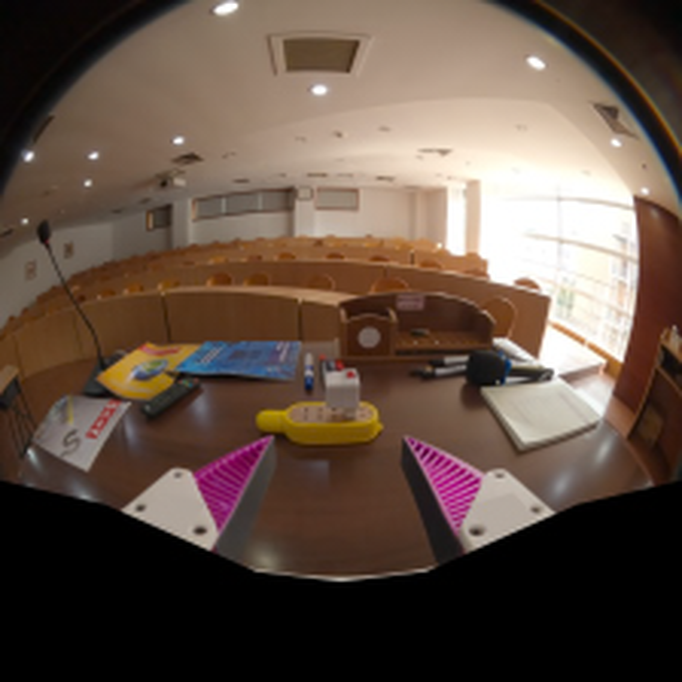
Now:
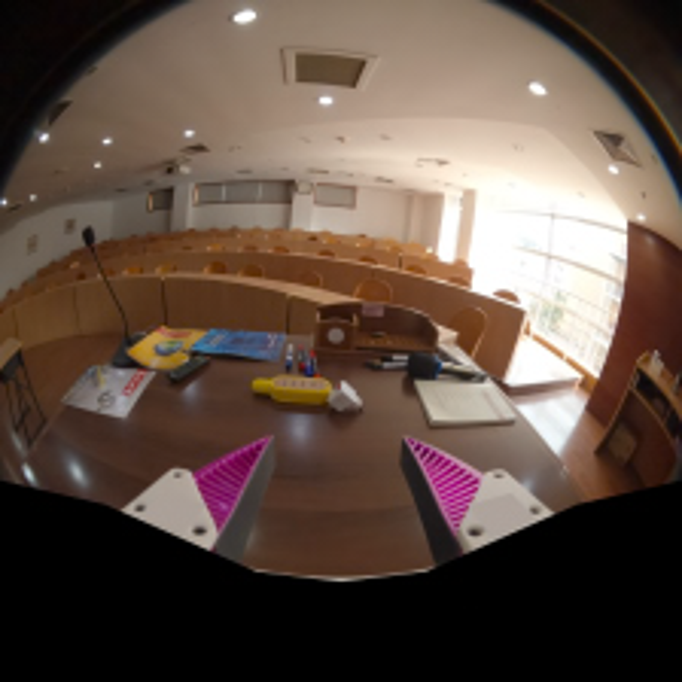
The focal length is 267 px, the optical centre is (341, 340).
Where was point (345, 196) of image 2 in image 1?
[347, 199]
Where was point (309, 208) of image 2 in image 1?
[311, 214]
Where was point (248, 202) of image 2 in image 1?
[248, 213]
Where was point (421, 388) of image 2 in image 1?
[493, 398]
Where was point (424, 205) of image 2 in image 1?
[428, 201]
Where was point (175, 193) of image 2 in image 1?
[173, 210]
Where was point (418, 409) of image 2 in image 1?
[495, 427]
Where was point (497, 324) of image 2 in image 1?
[524, 313]
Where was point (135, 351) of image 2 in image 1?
[108, 376]
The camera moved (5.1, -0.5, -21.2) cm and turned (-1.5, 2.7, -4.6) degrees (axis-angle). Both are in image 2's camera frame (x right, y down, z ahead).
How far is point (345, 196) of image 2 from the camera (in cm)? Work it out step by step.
Match in image 1: (347, 199)
Lens distortion: too large to triangulate
Depth ≈ 642.6 cm
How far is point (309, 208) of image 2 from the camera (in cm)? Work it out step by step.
Match in image 1: (311, 214)
Lens distortion: too large to triangulate
Depth ≈ 634.9 cm
